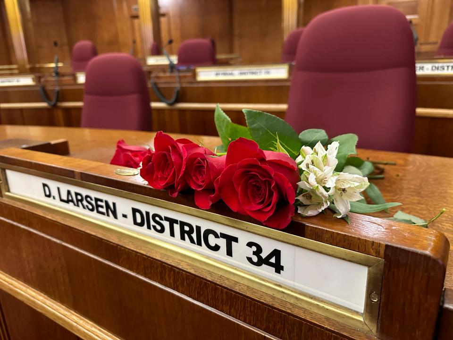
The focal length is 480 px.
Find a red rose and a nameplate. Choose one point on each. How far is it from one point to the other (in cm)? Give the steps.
Red rose: pixel (259, 183), depth ≈ 48.6 cm
Nameplate: pixel (242, 72), depth ≈ 208.0 cm
Offset in the image plane ≈ 43.5 cm
Depth offset = 208.0 - 48.6 = 159.4 cm
Distance = √(offset in the image plane² + depth offset²) = √(43.5² + 159.4²) = 165.2 cm
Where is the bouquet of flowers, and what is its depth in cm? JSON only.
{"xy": [264, 171], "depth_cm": 48.2}
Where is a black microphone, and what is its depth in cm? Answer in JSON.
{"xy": [55, 60], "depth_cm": 284.6}
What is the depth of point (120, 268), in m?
0.644
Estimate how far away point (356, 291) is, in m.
0.487
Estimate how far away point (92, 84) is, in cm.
164.1
